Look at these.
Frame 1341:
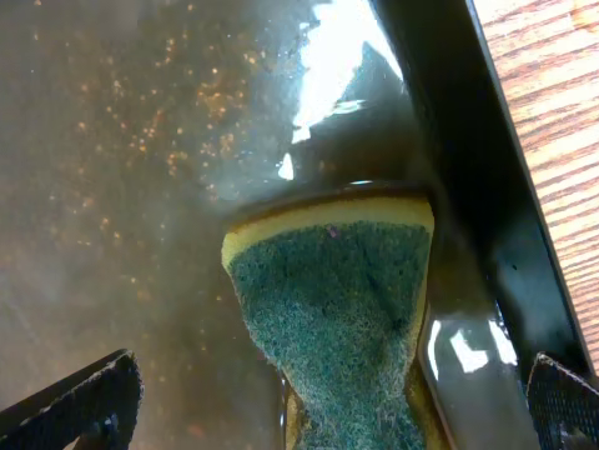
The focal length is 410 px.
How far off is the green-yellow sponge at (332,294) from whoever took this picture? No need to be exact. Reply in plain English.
Roughly 93 mm.

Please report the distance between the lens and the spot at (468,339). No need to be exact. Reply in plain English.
Roughly 123 mm.

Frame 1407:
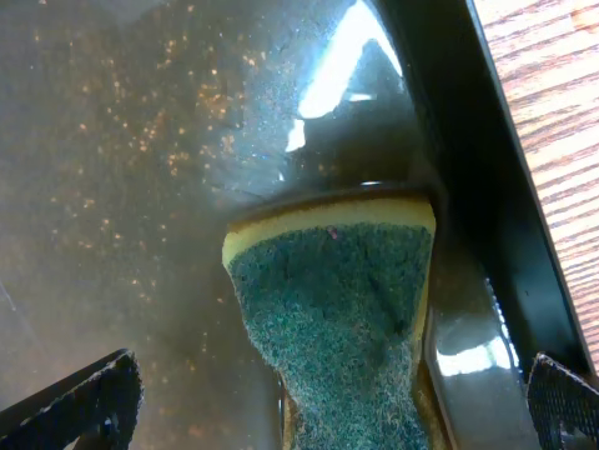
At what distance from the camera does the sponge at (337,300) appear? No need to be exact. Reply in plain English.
The camera is 94 mm from the sponge at (337,300).

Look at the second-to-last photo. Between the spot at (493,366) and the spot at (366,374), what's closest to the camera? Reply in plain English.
The spot at (366,374).

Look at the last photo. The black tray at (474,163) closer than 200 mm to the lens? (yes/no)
Yes.

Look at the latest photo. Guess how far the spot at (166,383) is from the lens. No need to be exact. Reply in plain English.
140 mm from the camera.

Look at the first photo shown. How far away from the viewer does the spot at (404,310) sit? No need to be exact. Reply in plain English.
It's 94 mm away.

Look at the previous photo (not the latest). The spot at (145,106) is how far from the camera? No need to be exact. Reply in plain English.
It's about 119 mm away.

